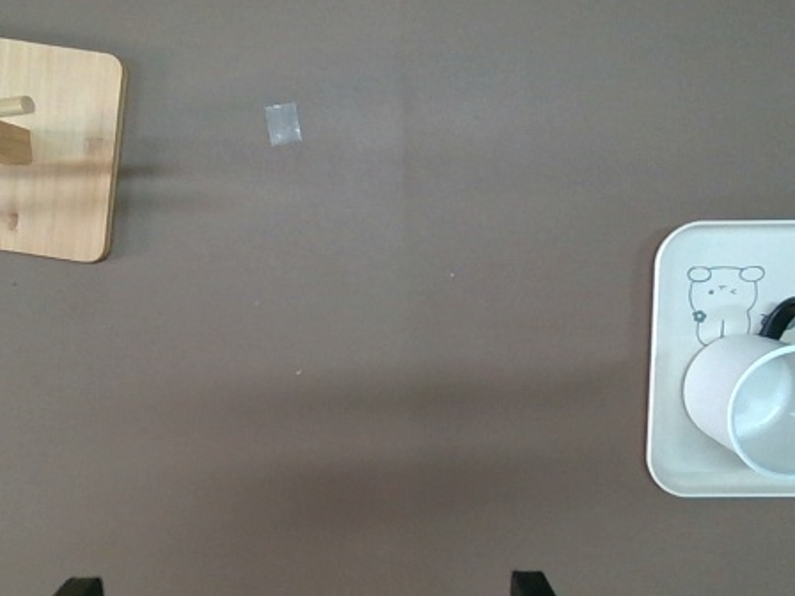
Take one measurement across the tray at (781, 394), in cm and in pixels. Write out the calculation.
Real size ~ 21.9 cm
Opposite edges: (781, 222), (781, 495)
Size in the image = 495 - 222 = 273 px
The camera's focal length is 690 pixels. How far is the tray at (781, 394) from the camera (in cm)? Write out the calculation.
Depth = focal length * real size / size in the image = 690 * 21.9 / 273 = 55.4 cm
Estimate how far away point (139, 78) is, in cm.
52.7
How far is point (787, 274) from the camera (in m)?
0.531
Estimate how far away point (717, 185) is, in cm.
52.5
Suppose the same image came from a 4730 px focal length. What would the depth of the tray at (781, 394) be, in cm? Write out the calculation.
Depth = focal length * real size / size in the image = 4730 * 21.9 / 273 = 379.4 cm
